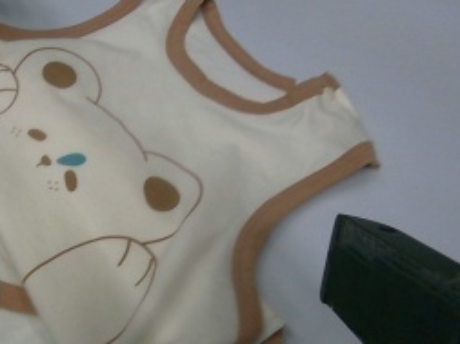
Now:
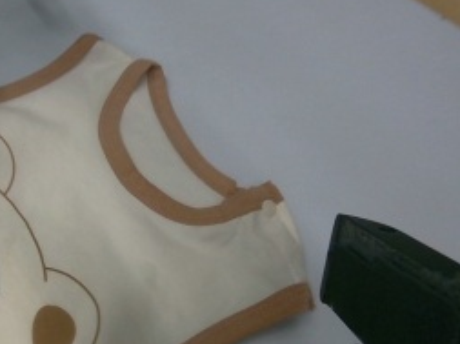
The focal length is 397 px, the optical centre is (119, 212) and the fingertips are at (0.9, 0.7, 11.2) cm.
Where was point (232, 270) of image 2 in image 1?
[304, 142]
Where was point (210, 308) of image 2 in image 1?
[290, 171]
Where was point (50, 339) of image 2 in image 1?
[160, 199]
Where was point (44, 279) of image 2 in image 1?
[145, 159]
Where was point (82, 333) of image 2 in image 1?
[186, 195]
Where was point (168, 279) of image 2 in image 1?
[249, 153]
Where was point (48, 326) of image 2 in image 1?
[156, 190]
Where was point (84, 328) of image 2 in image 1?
[186, 191]
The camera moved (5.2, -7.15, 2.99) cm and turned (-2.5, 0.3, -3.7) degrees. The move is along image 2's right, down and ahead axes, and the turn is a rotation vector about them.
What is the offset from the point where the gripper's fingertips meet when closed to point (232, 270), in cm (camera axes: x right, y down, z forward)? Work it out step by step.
Match in image 1: (304, 142)
Lens distortion: small
With the camera's turn undone = (304, 142) rotated by (2.5, -0.3, 3.7) degrees = (308, 136)
Shift in y = 136 − 270 = -134 px
Pixels from centre = 136 − 212 = -76 px
Depth = (focal length × move down − pixels from centre × move ahead) / shift = (397 × (-7.15) − (-76) × 2.99) / (-134) = (-2838.55 − (-227.24)) / (-134) = -2611.31 / (-134) = 19.5 cm
Right of the camera = (x − centre x) × depth / focal length = (232 − 119) × 19.5 / 397 = 5.6 cm
Down from the camera = (y − centre y) × depth / focal length = (270 − 212) × 19.5 / 397 = 2.8 cm
Offset = (right, down, depth) − fingertips = (5.6, 2.8, 19.5) − (0.9, 0.7, 11.2) = (4.7, 2.1, 8.3) cm
If I closed now, would that point be between the fingertips? no
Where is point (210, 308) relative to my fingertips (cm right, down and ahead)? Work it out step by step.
Match in image 1: (290, 171)
Lens distortion: small
With the camera's turn undone = (290, 171) rotated by (2.5, -0.3, 3.7) degrees = (291, 165)
Shift in y = 165 − 308 = -143 px
Pixels from centre = 165 − 212 = -47 px
Depth = (focal length × move down − pixels from centre × move ahead) / shift = (397 × (-7.15) − (-47) × 2.99) / (-143) = (-2838.55 − (-140.53)) / (-143) = -2698.02 / (-143) = 18.9 cm
Right of the camera = (x − centre x) × depth / focal length = (210 − 119) × 18.9 / 397 = 4.3 cm
Down from the camera = (y − centre y) × depth / focal length = (308 − 212) × 18.9 / 397 = 4.6 cm
Offset = (right, down, depth) − fingertips = (4.3, 4.6, 18.9) − (0.9, 0.7, 11.2) = (3.4, 3.9, 7.7) cm
If I closed now, would that point be between the fingertips? no
